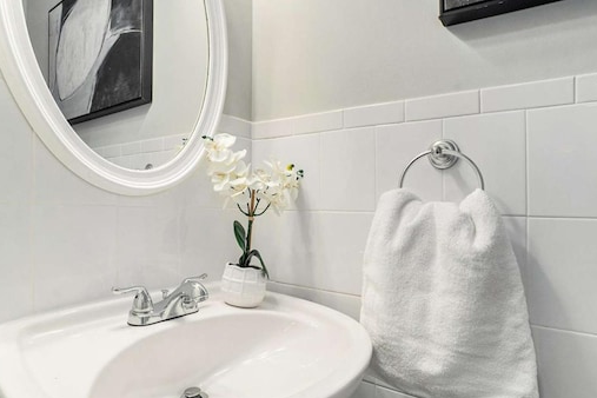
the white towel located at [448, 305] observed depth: 71.9 centimeters.
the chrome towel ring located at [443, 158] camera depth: 82.9 centimeters.
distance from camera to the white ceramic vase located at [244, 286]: 89.5 centimeters.
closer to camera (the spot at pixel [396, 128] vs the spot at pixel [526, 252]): The spot at pixel [526, 252].
